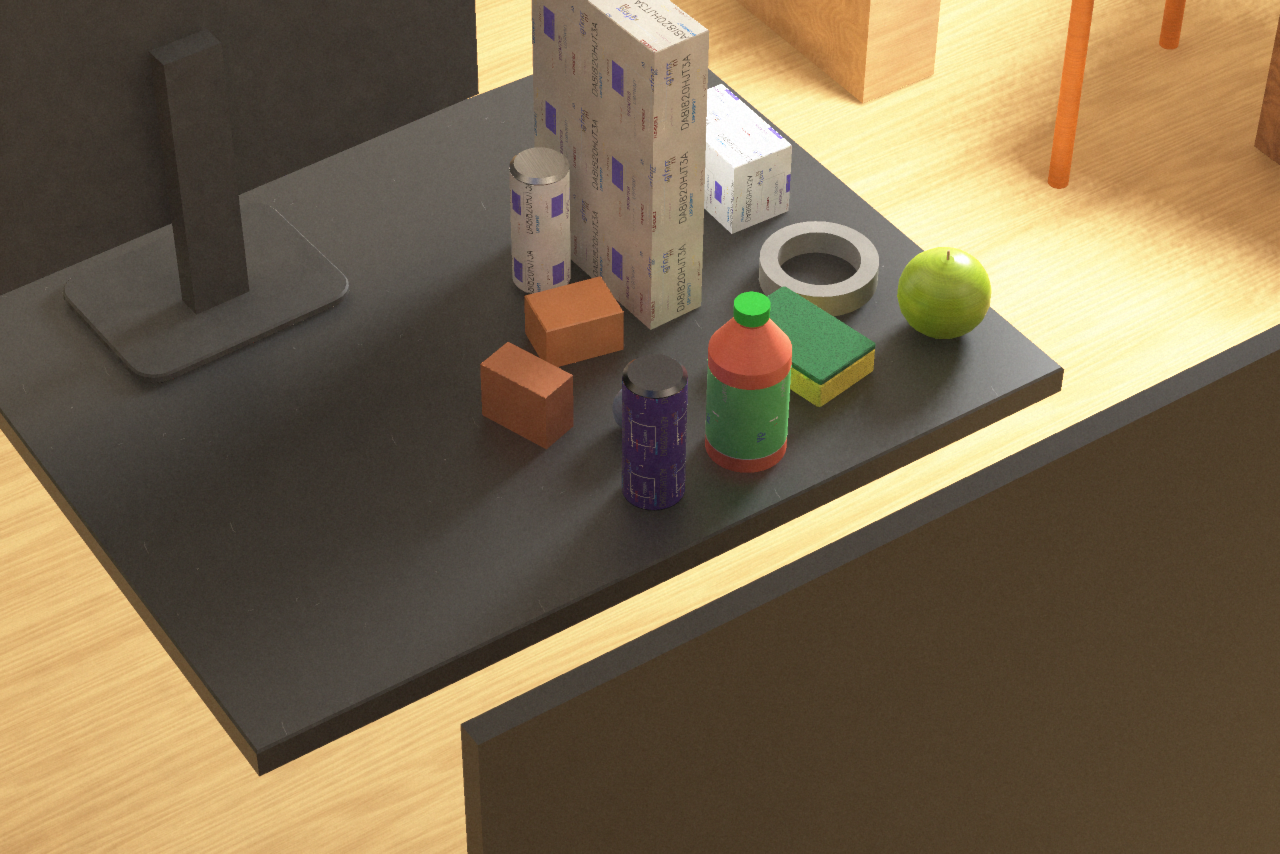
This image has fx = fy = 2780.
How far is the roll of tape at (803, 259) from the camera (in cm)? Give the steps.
Physical span ≈ 11.2 cm
Opposite edges: (762, 247), (877, 282)
Span in the image = √((877 − 762)² + (282 − 247)²) = 120 px
Depth = focal length × physical span ÷ span in the image = 2780 × 11.2 ÷ 120 = 259.5 cm
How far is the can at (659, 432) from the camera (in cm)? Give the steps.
Physical span ≈ 5.2 cm
Opposite edges: (622, 432), (686, 432)
Span in the image = 686 − 622 = 64 px
Depth = focal length × physical span ÷ span in the image = 2780 × 5.2 ÷ 64 = 225.9 cm
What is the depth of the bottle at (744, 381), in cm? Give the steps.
Physical span ≈ 6.8 cm
Opposite edges: (707, 380), (789, 384)
Span in the image = √((789 − 707)² + (384 − 380)²) = 82 px
Depth = focal length × physical span ÷ span in the image = 2780 × 6.8 ÷ 82 = 230.5 cm
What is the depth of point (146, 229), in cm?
242.9
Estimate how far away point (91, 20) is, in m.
2.27
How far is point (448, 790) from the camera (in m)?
2.96
